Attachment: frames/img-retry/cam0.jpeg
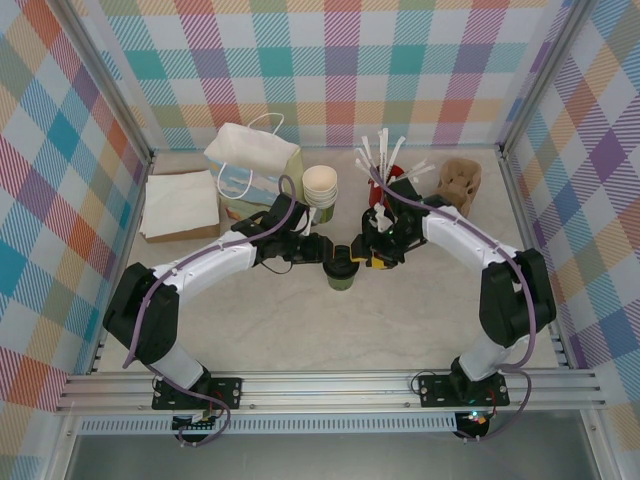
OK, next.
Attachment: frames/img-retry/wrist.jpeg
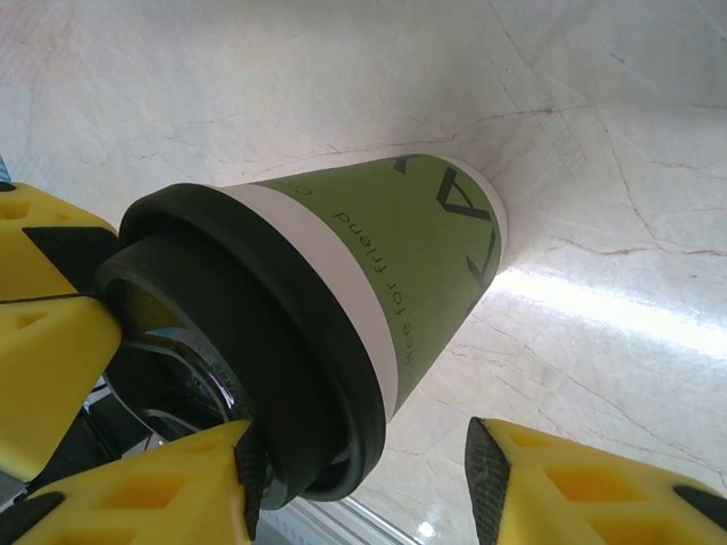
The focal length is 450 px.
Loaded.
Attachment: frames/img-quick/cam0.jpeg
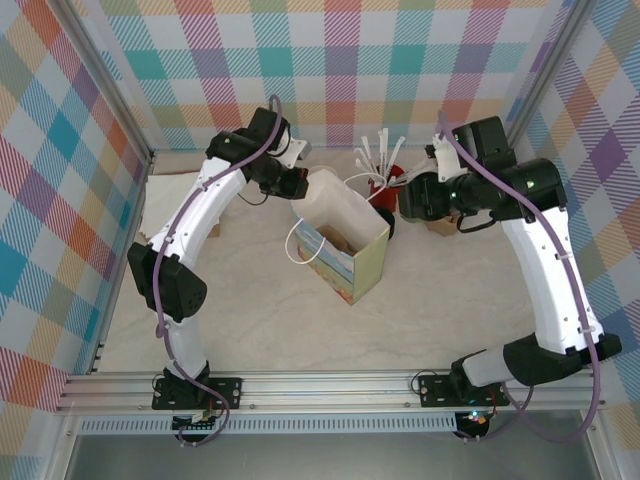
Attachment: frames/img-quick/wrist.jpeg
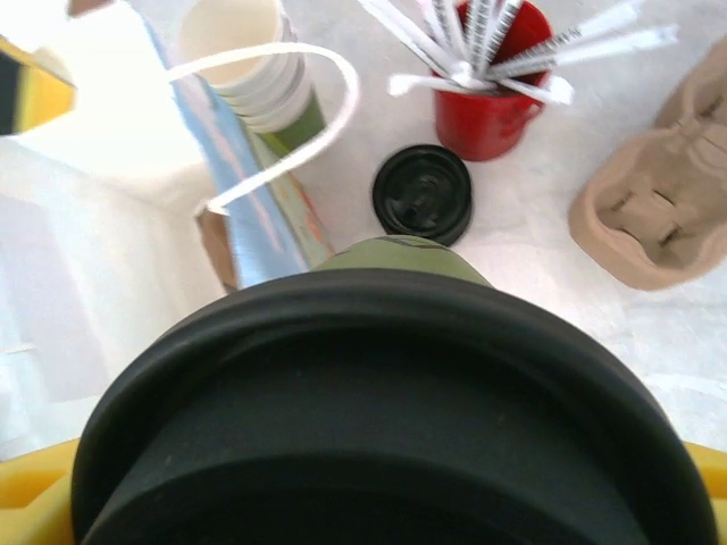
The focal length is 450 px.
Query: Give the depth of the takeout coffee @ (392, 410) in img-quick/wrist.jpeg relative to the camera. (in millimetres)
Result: 49
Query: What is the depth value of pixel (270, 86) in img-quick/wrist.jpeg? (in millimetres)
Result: 343
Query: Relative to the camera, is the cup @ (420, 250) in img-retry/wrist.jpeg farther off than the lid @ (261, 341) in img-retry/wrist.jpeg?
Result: Yes.
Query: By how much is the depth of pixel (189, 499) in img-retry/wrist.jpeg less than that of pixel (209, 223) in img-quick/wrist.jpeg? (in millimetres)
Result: 370
